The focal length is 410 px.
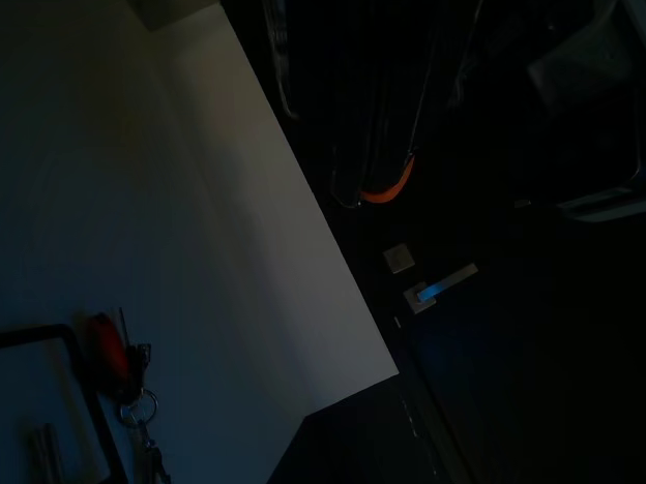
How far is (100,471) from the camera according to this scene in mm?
231

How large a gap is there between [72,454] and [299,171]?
0.74 m

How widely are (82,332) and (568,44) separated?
0.32 metres

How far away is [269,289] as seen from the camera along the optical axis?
2.872ft

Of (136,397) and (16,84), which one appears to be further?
(16,84)

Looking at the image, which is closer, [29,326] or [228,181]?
[29,326]

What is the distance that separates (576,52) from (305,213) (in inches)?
29.61

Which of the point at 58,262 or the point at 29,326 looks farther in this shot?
the point at 58,262

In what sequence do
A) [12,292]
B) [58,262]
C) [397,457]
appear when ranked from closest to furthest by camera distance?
1. [12,292]
2. [58,262]
3. [397,457]

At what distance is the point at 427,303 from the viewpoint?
847mm

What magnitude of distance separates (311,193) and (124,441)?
0.68 metres

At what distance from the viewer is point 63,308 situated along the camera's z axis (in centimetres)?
27.8

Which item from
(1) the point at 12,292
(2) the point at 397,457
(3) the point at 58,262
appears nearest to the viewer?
(1) the point at 12,292

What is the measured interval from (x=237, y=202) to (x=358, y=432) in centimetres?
55.0

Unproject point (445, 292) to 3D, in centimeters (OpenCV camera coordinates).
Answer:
(25.4, 10.4, 84.7)

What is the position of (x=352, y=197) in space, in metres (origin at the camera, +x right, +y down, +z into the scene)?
(0.007, -0.011, 0.097)

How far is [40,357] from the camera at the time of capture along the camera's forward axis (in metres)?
0.23

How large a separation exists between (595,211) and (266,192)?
0.78 meters

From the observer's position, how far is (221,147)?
3.027 feet

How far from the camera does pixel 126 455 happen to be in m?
0.27

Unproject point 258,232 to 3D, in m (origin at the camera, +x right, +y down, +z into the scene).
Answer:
(-0.141, -0.022, 0.893)

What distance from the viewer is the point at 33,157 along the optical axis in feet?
1.06

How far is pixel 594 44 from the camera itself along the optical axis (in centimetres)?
15.0
